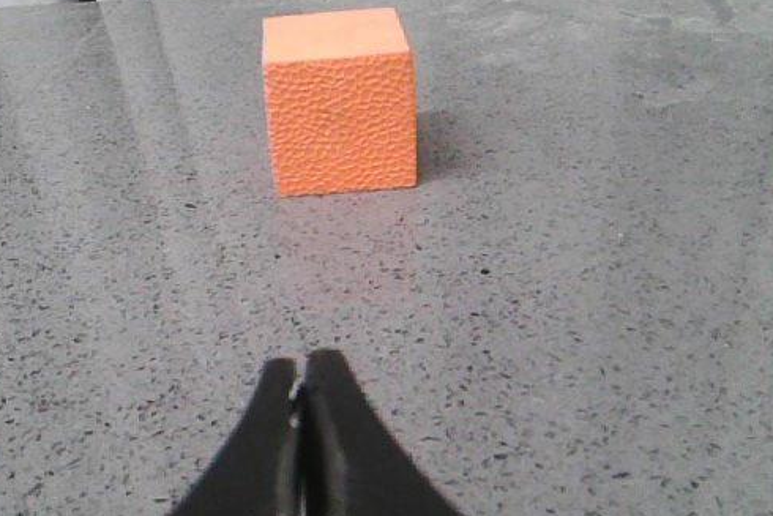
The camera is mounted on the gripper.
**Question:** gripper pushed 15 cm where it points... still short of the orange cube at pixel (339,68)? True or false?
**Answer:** true

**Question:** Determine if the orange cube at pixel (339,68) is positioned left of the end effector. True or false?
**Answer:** false

